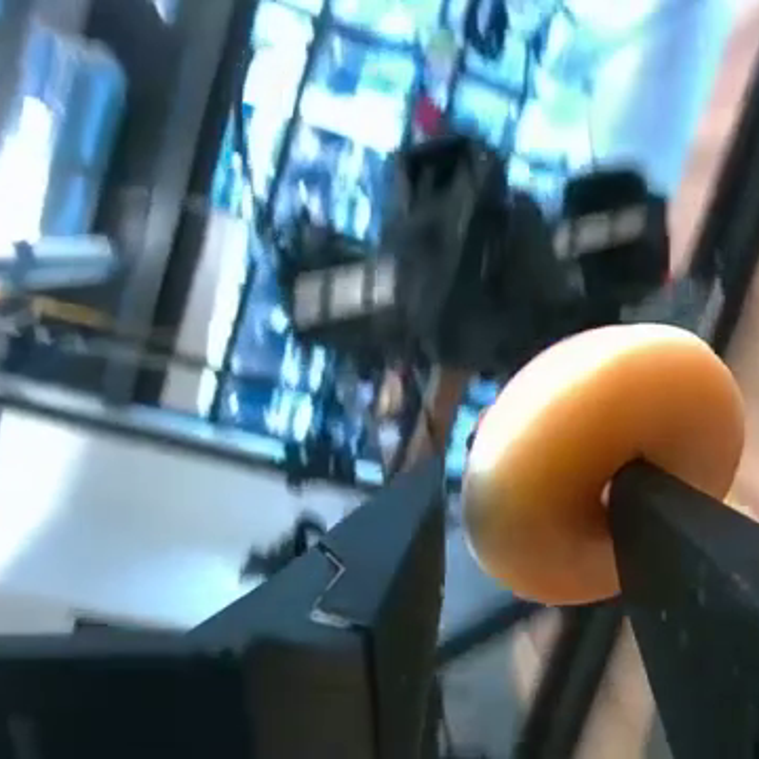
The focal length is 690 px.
tan donut (x, y): (599, 460)
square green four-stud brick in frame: No.
